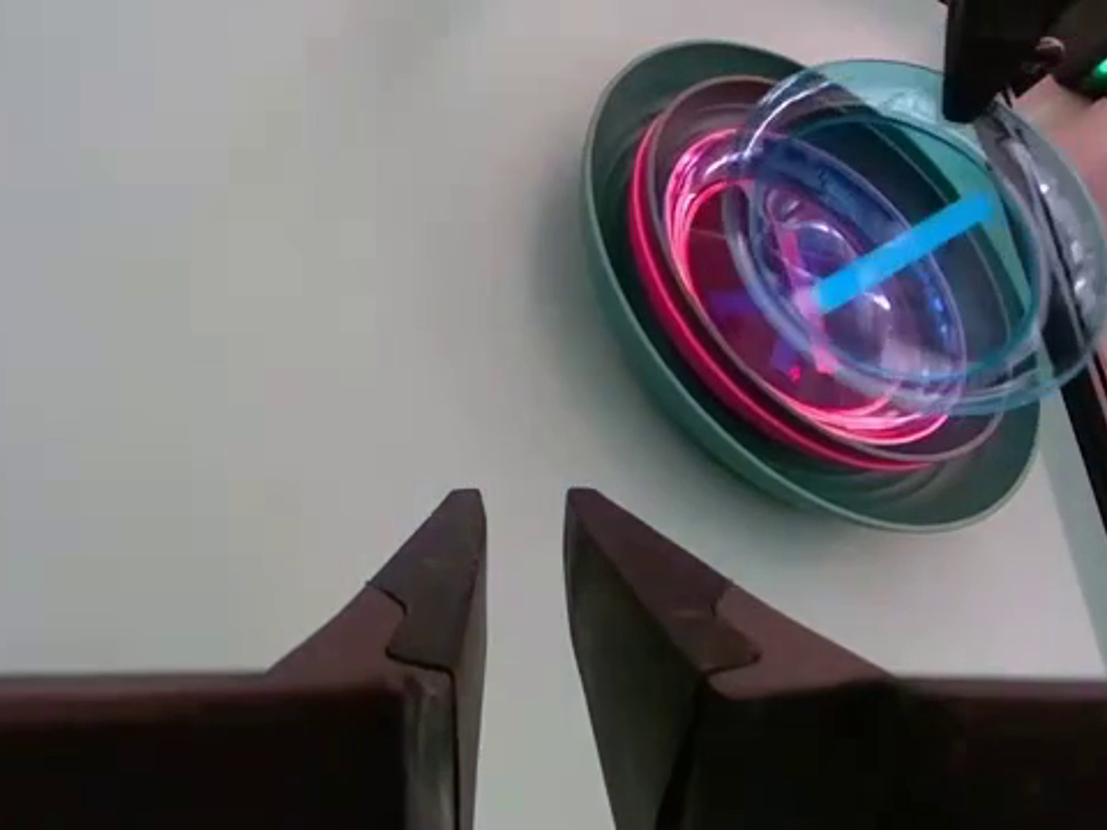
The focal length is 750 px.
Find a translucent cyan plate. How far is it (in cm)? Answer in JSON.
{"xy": [914, 220], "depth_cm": 35.3}
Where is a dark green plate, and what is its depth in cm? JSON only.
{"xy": [939, 496], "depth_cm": 31.0}
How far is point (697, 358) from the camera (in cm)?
29.1
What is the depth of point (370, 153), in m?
0.325
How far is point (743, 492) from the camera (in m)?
0.318
